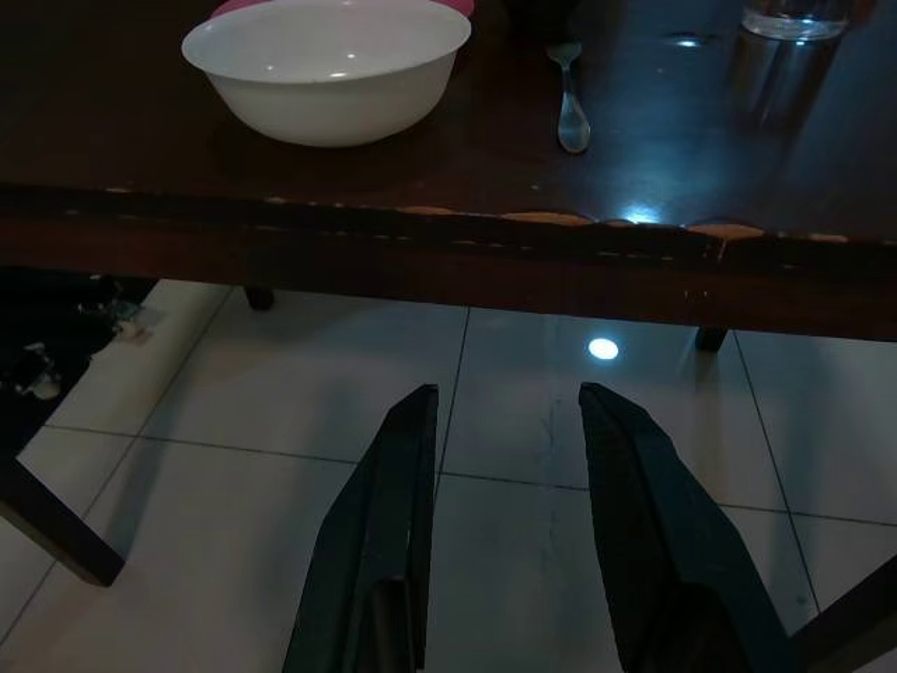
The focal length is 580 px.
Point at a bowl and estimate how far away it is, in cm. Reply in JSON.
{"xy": [325, 66], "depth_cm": 35.6}
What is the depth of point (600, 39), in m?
0.42
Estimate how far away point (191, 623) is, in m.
0.83
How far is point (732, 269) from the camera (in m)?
0.24
